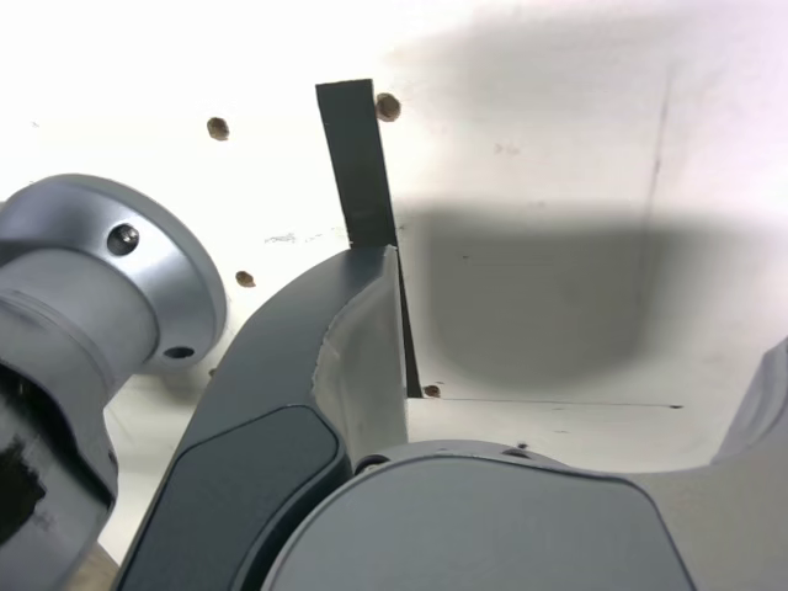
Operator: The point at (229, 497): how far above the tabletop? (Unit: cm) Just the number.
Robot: 13.5
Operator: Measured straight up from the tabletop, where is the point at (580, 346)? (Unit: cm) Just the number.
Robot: 0.0
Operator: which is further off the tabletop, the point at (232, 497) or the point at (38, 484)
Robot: point at (232, 497)
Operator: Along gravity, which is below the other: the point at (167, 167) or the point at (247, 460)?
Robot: point at (167, 167)
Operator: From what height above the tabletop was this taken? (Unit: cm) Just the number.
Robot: 16.7
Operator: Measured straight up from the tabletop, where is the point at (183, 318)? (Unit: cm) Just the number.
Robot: 1.7
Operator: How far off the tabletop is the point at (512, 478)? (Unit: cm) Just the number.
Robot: 13.1
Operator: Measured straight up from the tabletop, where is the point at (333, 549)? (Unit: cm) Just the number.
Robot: 14.1
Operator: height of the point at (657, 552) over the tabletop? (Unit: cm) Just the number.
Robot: 13.8
